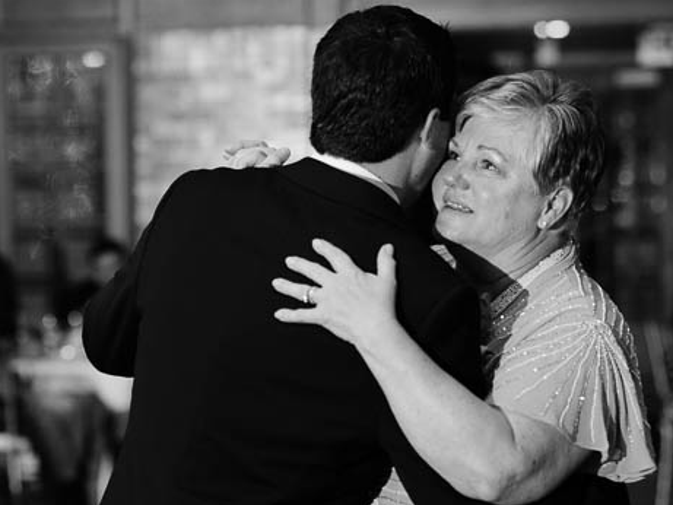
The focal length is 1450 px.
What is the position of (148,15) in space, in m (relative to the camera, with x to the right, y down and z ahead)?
(-1.19, -1.50, 9.10)

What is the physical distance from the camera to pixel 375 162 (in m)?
1.89

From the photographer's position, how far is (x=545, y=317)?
78.1 inches

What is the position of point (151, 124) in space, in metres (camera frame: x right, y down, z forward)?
(-1.17, -0.81, 9.13)

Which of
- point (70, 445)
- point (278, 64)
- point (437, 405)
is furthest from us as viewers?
point (278, 64)

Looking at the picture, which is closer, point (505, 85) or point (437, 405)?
point (437, 405)

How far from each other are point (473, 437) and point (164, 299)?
0.44 m

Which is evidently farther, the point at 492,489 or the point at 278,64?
the point at 278,64

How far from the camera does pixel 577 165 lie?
6.69 feet

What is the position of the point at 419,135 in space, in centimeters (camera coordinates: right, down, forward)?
(11, -15, 190)

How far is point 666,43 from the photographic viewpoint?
10.7 metres

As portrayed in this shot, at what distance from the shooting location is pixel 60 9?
30.6 feet

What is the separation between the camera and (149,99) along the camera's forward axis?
9.11 metres

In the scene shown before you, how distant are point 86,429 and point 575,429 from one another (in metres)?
5.29

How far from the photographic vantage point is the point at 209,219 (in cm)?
189

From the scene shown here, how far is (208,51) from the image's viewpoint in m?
9.05

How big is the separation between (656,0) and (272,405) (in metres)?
7.85

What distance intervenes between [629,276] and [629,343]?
951 cm

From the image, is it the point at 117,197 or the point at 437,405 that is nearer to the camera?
the point at 437,405

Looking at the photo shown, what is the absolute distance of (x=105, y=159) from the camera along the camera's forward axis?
9323 mm

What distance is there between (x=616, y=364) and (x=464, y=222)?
284 mm

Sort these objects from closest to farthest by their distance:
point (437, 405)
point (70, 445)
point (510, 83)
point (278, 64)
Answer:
point (437, 405)
point (510, 83)
point (70, 445)
point (278, 64)

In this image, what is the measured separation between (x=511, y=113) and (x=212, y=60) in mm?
7155
